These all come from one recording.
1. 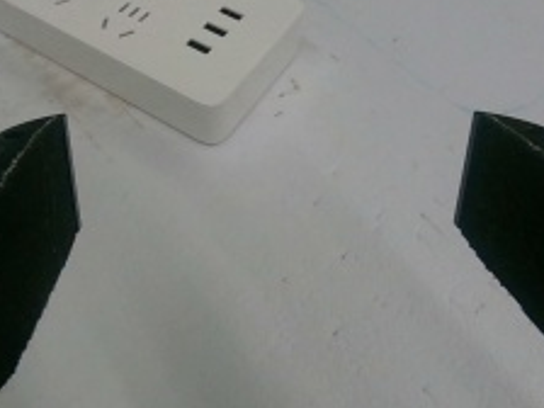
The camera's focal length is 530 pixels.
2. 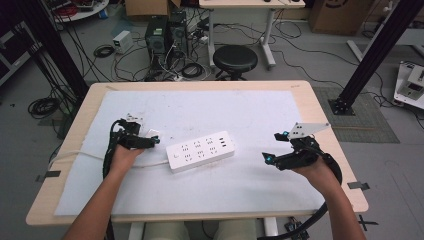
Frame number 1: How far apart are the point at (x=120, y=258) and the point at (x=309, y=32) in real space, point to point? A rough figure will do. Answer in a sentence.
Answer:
It comes to 17 cm.
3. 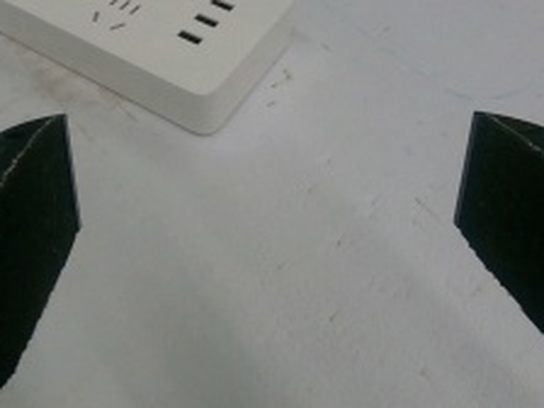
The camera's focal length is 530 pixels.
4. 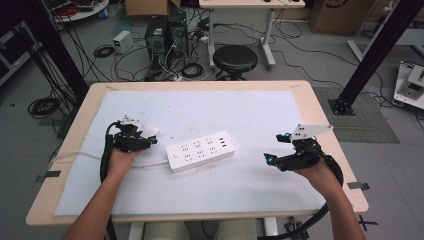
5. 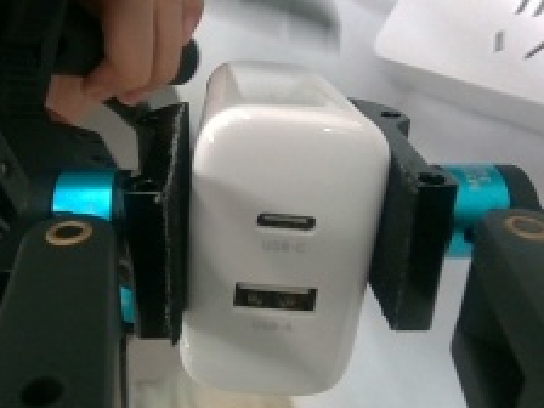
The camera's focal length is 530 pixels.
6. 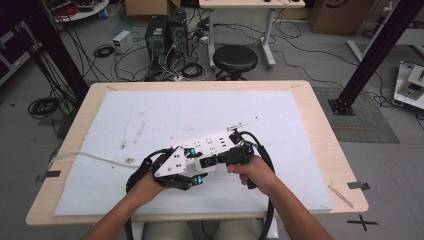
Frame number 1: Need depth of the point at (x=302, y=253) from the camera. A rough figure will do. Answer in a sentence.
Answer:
That's 23 cm.
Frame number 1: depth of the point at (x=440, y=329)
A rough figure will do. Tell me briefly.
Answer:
About 22 cm from the camera.
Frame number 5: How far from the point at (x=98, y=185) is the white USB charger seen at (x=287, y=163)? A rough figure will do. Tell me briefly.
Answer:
Close to 3 cm.
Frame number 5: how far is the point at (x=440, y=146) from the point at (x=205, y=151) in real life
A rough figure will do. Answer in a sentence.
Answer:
That's roughly 15 cm.
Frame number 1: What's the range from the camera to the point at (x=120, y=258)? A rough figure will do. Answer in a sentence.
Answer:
That's 22 cm.
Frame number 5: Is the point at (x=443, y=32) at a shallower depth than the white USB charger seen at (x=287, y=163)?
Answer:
No
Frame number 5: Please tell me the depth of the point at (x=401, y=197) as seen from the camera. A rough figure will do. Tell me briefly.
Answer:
Roughly 9 cm from the viewpoint.
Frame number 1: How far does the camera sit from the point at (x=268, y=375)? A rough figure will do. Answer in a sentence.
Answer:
I'd estimate 20 cm.
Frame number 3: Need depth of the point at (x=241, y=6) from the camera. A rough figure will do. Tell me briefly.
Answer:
26 cm.
